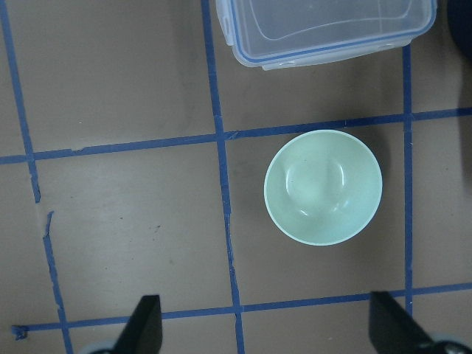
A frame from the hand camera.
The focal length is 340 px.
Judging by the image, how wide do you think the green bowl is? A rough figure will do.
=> Approx. 13cm
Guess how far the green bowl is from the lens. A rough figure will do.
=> Approx. 44cm
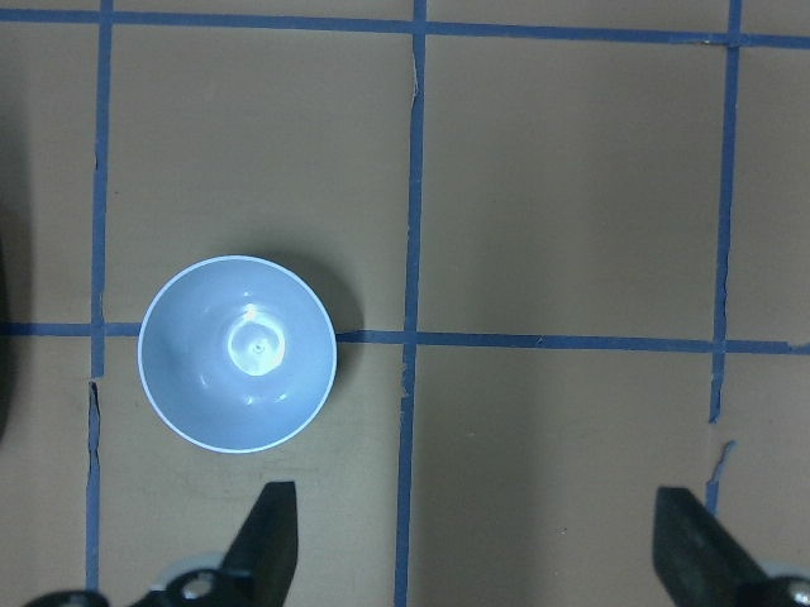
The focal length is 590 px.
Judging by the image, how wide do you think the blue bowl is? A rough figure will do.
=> Approx. 14cm
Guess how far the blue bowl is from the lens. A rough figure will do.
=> Approx. 45cm
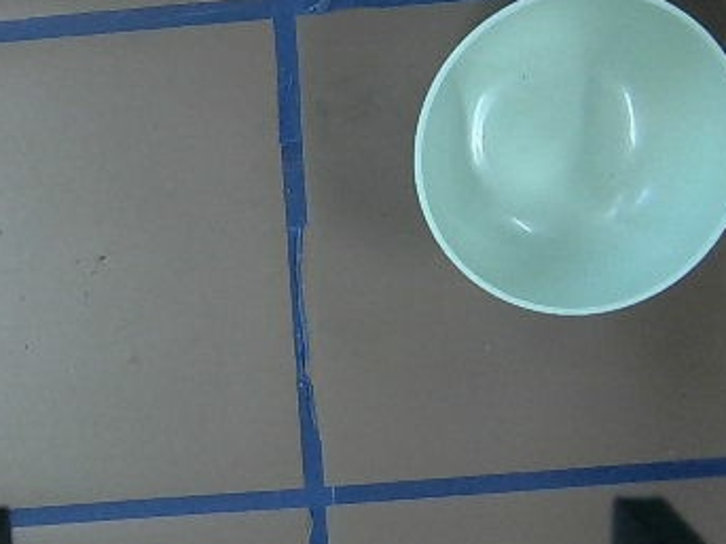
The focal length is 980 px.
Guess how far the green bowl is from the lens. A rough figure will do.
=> Approx. 45cm
